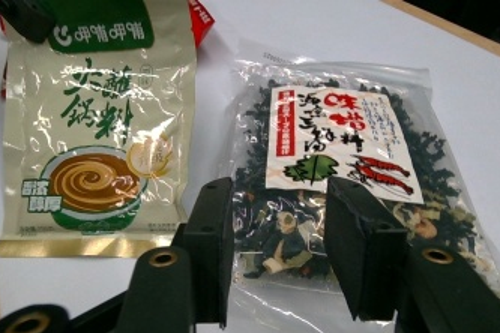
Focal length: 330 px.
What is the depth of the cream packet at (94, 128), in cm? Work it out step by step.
Actual size ≈ 12.4 cm
Edge pixels: (3, 126), (190, 131)
Size in pixels = sqrt((190 - 3)^2 + (131 - 126)^2) = 187 px
Distance = focal length * actual size / size in pixels = 330 * 12.4 / 187 = 21.9 cm
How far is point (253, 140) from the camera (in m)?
0.245
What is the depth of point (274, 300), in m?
0.172
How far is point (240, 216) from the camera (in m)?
0.197
